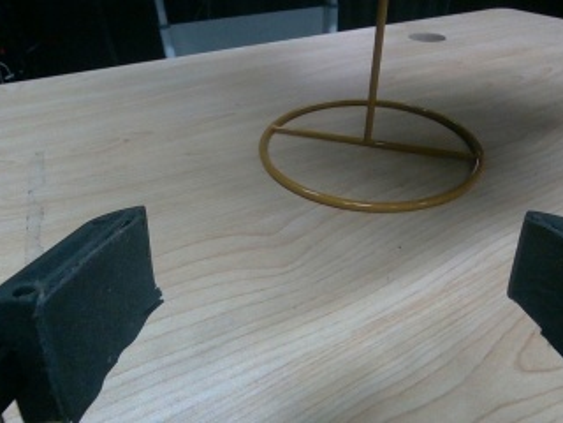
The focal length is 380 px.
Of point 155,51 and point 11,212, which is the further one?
point 155,51

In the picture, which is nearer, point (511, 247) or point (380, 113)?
point (511, 247)

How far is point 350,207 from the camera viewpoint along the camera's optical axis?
8.89 inches

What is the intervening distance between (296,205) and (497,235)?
0.372ft

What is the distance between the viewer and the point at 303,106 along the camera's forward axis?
0.350m

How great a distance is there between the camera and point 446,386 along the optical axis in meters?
0.139

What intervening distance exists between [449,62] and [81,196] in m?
0.406

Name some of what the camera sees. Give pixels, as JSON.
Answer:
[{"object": "gold wire stand", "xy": [372, 154]}]

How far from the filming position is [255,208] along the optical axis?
0.763 ft

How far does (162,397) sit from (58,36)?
1821mm

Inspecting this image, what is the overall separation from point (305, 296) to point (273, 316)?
18mm

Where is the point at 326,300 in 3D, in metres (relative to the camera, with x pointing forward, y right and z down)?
(0.175, 0.021, 0.041)

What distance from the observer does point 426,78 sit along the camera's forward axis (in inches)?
15.47

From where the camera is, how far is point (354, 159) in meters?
0.271

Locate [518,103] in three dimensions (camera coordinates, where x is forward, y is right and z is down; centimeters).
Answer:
(33.7, 21.5, -9.8)

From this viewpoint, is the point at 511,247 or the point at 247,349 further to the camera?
the point at 511,247

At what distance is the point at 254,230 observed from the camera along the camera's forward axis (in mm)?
217

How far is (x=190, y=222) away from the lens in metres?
0.225
